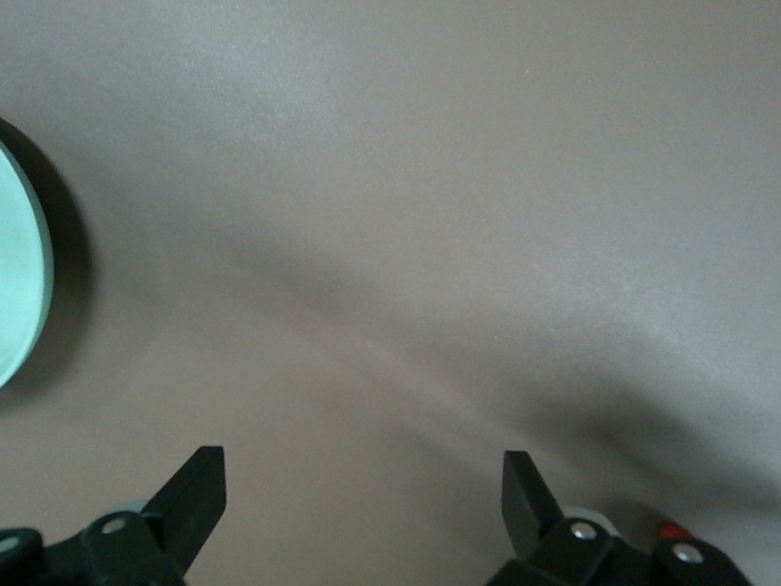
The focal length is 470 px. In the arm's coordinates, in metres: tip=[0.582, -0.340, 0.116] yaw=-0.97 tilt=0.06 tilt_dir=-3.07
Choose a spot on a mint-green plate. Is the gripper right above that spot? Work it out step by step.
Mint-green plate: pixel (26, 243)
Going straight down, the gripper lands at: (383, 374)
Error right in the picture ≈ -0.205 m
Error up in the picture ≈ 0.081 m
Picture right, in the arm's axes = (cos(yaw), sin(yaw)) = (cos(-0.97), sin(-0.97)) = (0.565, -0.825)
Picture up, in the arm's axes = (-sin(yaw), cos(yaw)) = (0.825, 0.565)
Move = error right × picture right + error up × picture up = -0.205 × (0.565, -0.825) + 0.081 × (0.825, 0.565) = (-0.049, 0.215) m
Target = tip + move = (0.582, -0.340) + (-0.049, 0.215) = (0.533, -0.125) m
Length of the move = √((-0.049)² + 0.215²) = 0.221 m
Lined up (within 0.02 m)? 0.221 ≥ 0.02, so no
